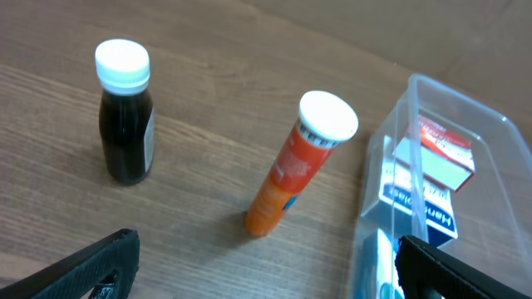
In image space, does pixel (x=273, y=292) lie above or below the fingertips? Pixel (x=273, y=292) appears below the fingertips in the image.
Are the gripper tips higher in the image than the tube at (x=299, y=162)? No.
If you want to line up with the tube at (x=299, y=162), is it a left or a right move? With respect to the fingers, the tube at (x=299, y=162) is located on the right.
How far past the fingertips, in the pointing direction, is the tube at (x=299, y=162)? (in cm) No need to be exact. The forward distance from the fingertips along the gripper's axis to the tube at (x=299, y=162) is 7 centimeters.
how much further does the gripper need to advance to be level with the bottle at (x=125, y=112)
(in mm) The axial distance from the jaws to the bottle at (x=125, y=112) is 96 millimeters.
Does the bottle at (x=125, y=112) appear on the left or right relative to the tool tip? The bottle at (x=125, y=112) lies to the gripper's left.
